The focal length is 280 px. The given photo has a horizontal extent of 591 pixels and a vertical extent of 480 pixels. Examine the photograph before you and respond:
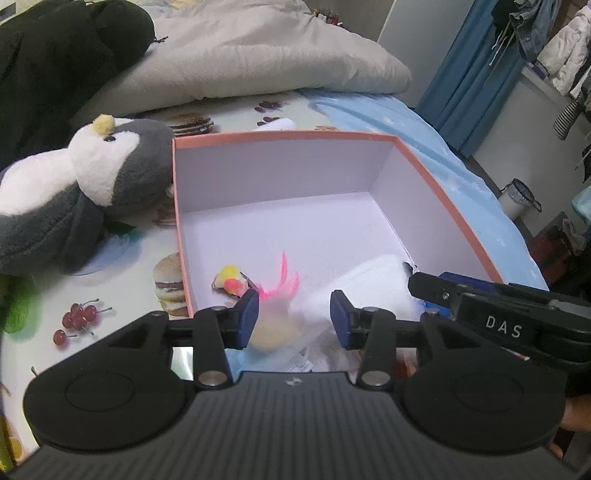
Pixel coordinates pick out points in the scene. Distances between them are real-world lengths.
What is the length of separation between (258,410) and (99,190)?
0.967 ft

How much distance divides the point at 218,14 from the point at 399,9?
1.201 m

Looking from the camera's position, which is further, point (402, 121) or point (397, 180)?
point (402, 121)

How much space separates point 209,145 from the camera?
0.277m

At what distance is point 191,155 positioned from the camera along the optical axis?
27.7cm

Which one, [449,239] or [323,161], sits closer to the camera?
[449,239]

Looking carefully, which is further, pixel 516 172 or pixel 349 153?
pixel 516 172

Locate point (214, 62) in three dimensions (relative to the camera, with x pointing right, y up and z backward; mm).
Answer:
(-145, 305, -414)

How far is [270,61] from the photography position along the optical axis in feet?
1.558

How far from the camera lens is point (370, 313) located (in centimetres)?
10.6

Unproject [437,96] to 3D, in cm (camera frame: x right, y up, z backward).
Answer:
(117.0, 112.8, -186.3)

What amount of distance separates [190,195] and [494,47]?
6.471 ft

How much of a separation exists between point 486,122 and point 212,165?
2.176m

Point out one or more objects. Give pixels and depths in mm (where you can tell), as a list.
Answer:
- black jacket (55, 55)
- orange-rimmed box (284, 137): 311 mm
- grey duvet (277, 55): 481 mm
- pink feather (286, 281): 326 mm
- food-print mat (122, 295): 264 mm

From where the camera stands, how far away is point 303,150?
33.7 centimetres

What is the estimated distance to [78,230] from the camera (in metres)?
0.239

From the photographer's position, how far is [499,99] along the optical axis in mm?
1436

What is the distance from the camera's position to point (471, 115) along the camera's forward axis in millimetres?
1658
